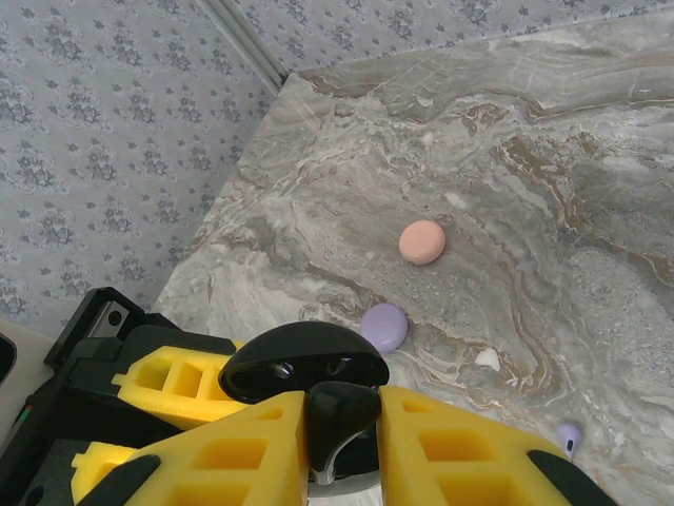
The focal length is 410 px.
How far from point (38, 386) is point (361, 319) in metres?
0.308

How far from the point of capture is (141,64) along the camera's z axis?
655 mm

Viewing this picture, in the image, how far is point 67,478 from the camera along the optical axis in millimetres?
118

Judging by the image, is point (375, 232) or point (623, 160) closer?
point (623, 160)

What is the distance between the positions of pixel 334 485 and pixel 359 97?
0.614 m

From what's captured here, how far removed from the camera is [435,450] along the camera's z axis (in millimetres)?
72

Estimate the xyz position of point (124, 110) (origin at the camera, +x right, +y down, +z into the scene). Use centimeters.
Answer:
(-34.0, -22.6, 64.8)

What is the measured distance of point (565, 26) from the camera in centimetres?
49.7

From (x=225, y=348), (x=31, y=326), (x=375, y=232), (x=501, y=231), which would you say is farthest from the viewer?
(x=31, y=326)

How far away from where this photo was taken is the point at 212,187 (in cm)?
78.8

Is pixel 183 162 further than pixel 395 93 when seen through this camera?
Yes

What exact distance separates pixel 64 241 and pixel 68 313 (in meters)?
0.112

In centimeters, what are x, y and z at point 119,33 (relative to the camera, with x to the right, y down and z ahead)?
(-33.7, -33.6, 62.4)

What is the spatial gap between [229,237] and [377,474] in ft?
1.866

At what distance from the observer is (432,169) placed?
1.621 ft

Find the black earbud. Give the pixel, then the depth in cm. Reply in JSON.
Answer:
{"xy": [338, 406], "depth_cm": 8.3}

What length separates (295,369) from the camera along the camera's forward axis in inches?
4.36

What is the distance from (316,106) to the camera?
0.695 metres
